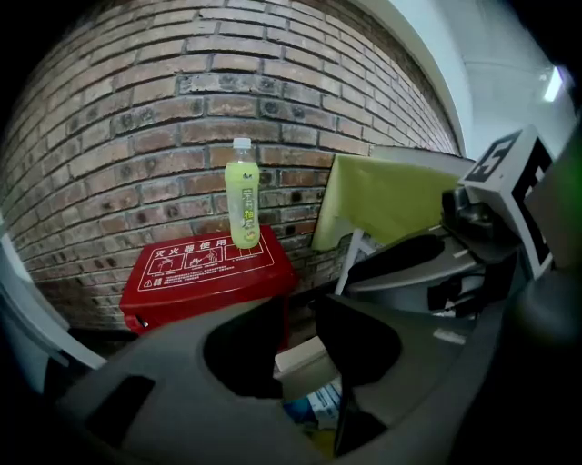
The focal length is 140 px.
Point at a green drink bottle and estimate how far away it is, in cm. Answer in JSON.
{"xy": [242, 193], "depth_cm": 23.2}
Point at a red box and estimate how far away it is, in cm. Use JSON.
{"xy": [205, 272], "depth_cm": 22.9}
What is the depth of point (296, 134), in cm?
32.8
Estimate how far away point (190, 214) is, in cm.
30.2
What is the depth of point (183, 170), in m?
0.251
